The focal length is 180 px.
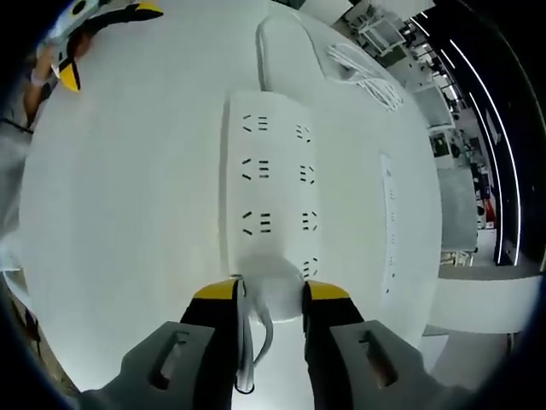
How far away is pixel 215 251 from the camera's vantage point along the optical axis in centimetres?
15.9

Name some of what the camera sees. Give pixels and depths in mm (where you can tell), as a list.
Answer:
- white desk [128, 214]: 124 mm
- thin white bar [391, 222]: 291 mm
- white charger [271, 283]: 100 mm
- coiled white cable [367, 63]
- white power strip [269, 183]: 155 mm

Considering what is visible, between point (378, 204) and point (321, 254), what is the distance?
0.153m

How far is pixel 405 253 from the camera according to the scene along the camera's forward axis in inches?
12.49

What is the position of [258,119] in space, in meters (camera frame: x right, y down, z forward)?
(-0.013, -0.083, 0.160)

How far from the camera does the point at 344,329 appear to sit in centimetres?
6.0

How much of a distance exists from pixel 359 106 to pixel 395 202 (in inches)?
8.11

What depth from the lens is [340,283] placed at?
222 millimetres

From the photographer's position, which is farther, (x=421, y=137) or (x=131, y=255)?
(x=421, y=137)

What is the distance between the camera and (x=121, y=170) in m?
0.122

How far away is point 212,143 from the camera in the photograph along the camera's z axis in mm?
165

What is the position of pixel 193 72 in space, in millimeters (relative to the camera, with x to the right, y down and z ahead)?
(-94, -159, 157)

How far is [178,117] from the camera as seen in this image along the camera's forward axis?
150 millimetres

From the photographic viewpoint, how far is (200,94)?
161 mm

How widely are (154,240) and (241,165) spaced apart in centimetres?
10.4

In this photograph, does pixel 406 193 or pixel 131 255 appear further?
pixel 406 193

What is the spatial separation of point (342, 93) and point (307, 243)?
28.2cm

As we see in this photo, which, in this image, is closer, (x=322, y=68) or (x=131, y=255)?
(x=131, y=255)
